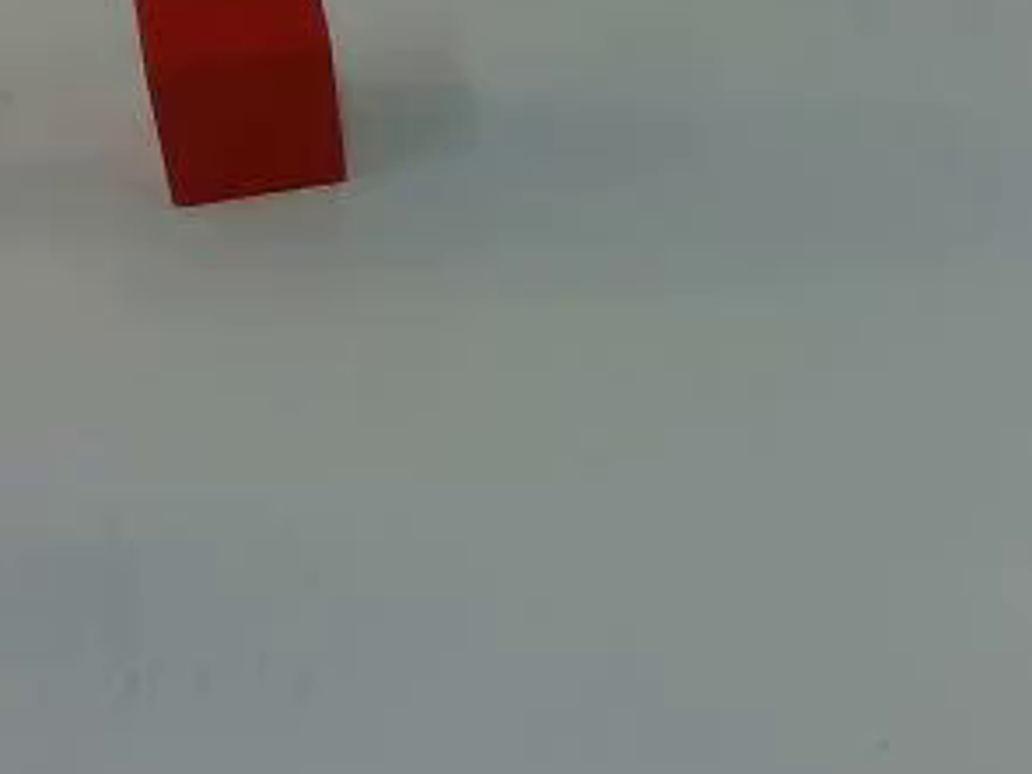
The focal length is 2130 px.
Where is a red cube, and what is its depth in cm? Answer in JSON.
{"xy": [239, 57], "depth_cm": 54.0}
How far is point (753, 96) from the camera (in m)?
0.602
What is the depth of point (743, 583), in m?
0.486
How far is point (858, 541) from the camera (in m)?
0.494
